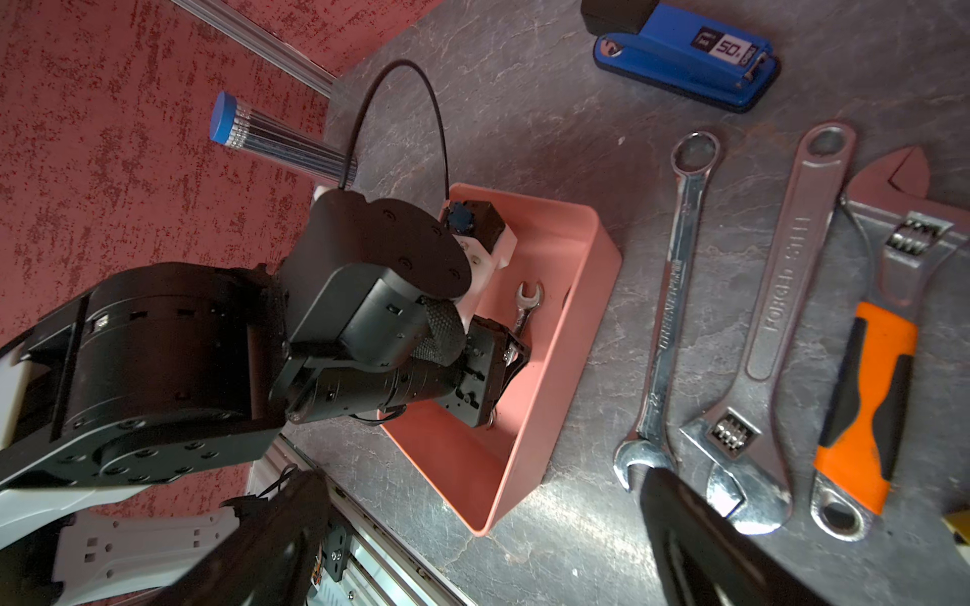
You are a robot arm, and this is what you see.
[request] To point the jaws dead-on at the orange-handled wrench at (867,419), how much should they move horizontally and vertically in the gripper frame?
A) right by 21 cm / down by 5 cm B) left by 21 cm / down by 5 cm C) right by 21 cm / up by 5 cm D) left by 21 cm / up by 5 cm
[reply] A) right by 21 cm / down by 5 cm
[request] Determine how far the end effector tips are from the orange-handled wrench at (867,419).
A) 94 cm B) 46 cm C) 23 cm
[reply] C) 23 cm
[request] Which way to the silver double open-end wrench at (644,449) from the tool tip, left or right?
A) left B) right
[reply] B) right
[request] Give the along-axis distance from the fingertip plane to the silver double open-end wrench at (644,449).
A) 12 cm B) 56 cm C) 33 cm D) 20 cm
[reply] A) 12 cm
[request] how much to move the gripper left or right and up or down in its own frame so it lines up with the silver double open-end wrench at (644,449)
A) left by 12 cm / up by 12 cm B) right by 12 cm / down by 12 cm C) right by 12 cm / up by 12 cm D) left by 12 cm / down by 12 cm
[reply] B) right by 12 cm / down by 12 cm
